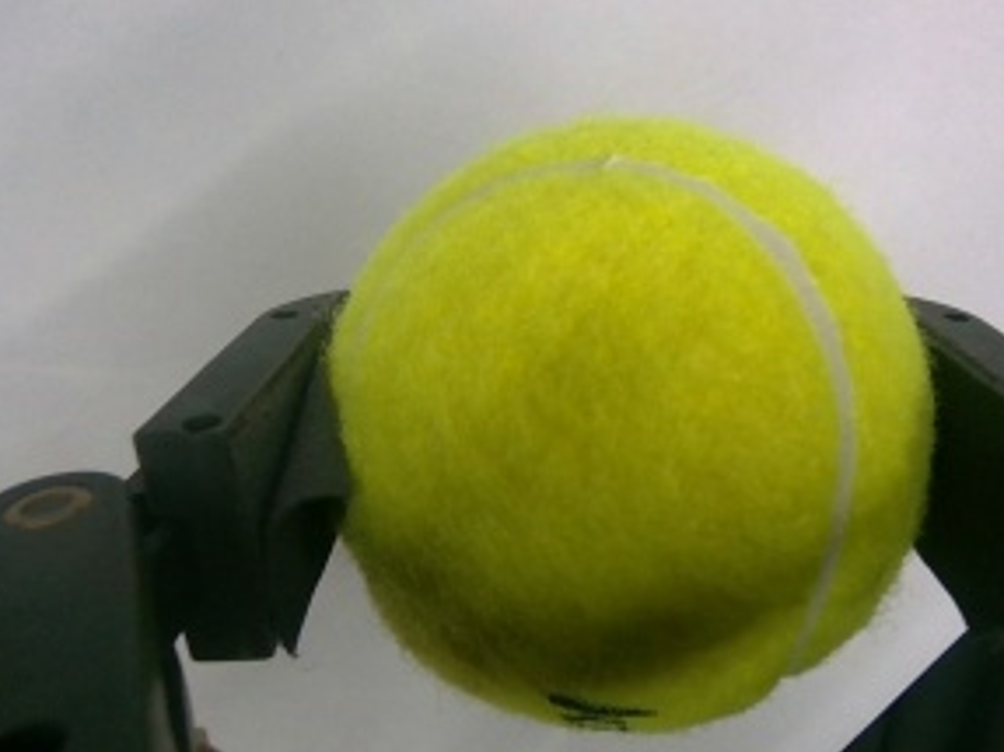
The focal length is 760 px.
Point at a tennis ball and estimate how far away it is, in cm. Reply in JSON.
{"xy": [631, 389], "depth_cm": 5.7}
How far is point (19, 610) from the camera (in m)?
0.053
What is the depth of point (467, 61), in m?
0.144
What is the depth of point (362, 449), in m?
0.067
